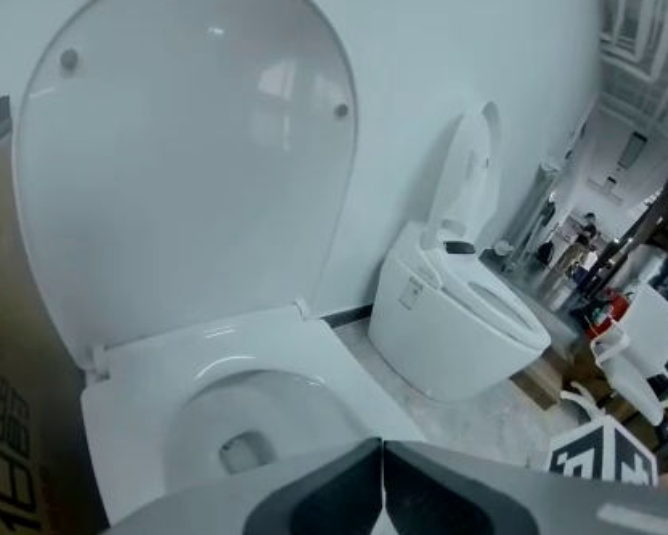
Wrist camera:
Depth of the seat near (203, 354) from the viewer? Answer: 285 millimeters.
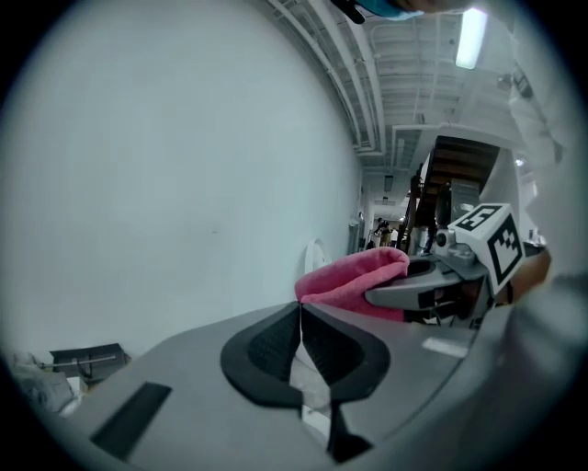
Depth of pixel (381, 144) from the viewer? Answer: 1769 millimeters.
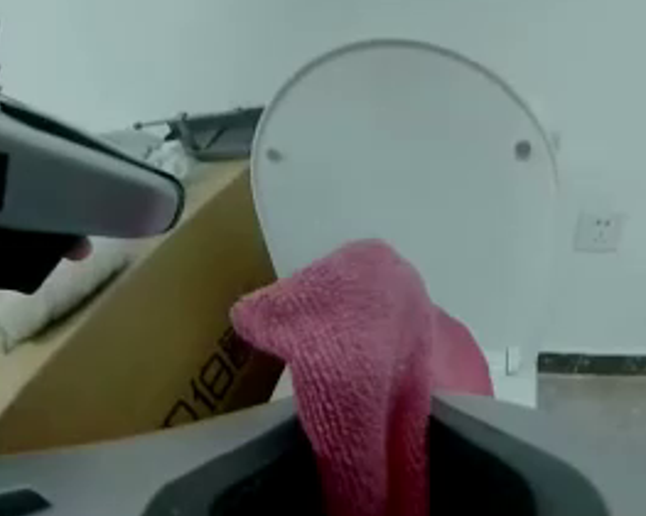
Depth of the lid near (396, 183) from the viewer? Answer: 388 millimeters.
